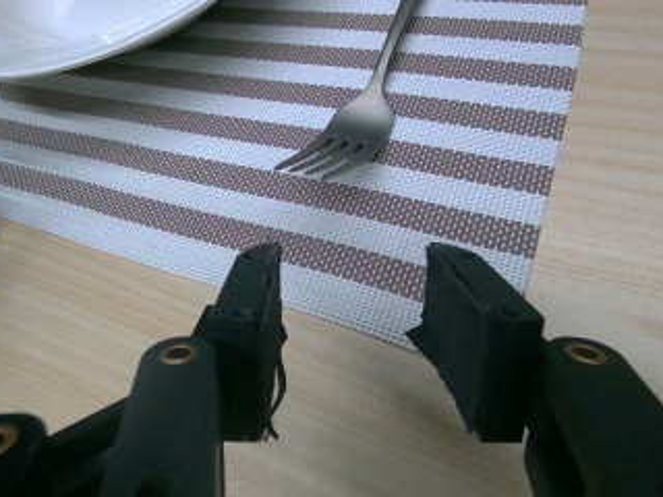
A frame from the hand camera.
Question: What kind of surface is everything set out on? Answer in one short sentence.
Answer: Things are set out on a light wood-grain tabletop with a striped mat.

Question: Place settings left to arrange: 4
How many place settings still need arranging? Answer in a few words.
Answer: 4 place settings

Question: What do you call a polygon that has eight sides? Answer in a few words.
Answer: An octagon

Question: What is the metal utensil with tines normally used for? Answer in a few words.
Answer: Picking up and eating food

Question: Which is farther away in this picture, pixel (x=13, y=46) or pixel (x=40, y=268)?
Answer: pixel (x=13, y=46)

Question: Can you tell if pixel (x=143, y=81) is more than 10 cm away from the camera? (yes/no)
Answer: yes

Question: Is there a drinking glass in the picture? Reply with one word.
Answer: No

